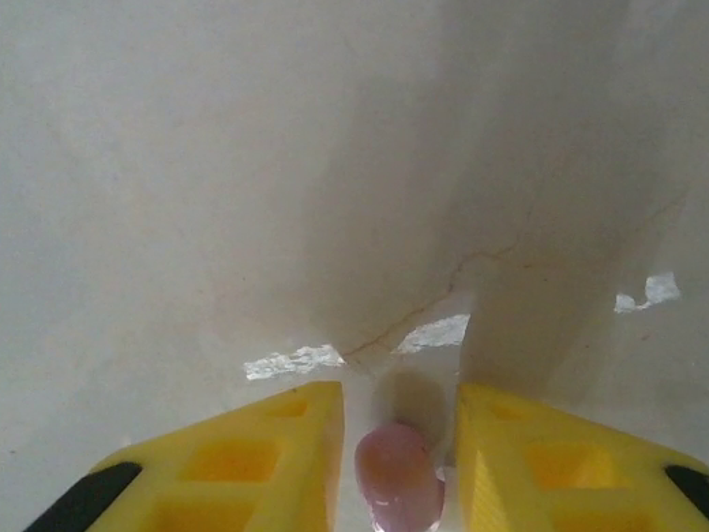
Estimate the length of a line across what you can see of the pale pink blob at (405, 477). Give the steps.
Real span ≈ 1.3 cm
Edge pixels: (362, 495), (432, 467)
Span in the image = √((432 − 362)² + (495 − 467)²) = 75 px
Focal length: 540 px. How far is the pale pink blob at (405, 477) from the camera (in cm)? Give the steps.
Distance from the camera = focal length × real span ÷ span in the image = 540 × 1.3 ÷ 75 = 9.4 cm
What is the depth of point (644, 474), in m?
0.061
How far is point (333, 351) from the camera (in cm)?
9.8
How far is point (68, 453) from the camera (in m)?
0.128
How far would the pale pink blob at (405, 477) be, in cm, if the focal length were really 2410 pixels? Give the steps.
Distance from the camera = focal length × real span ÷ span in the image = 2410 × 1.3 ÷ 75 = 41.8 cm
